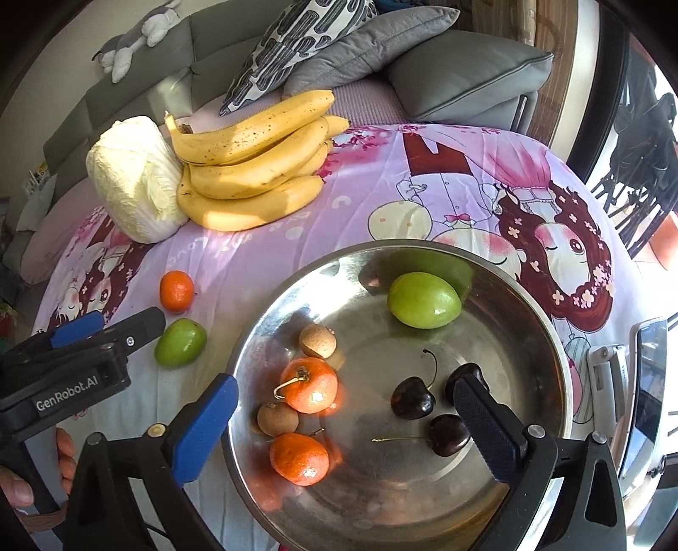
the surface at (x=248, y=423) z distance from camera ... 6 inches
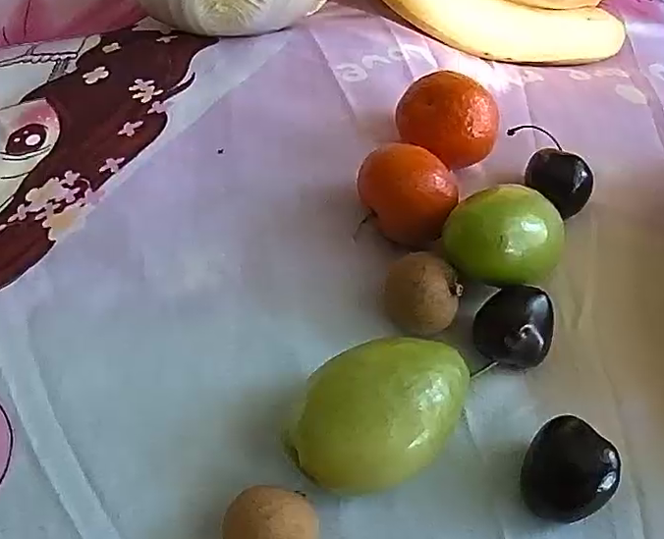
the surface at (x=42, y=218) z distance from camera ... 9 inches
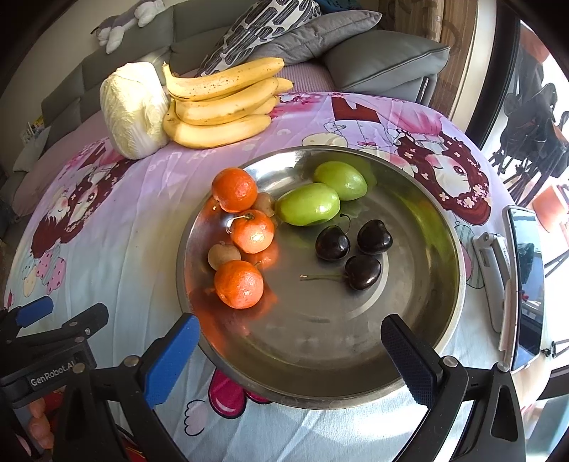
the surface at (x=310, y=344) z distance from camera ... 6 inches
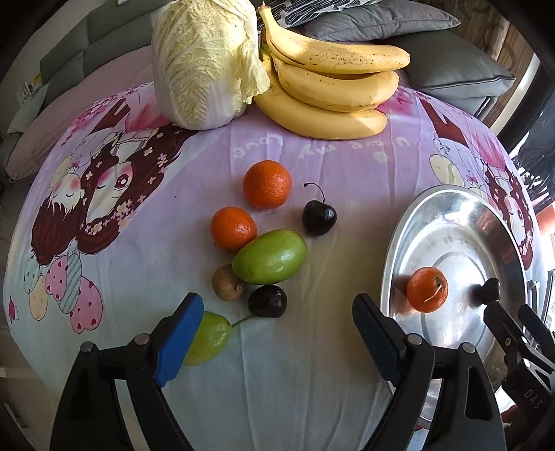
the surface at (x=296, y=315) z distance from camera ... 6 inches
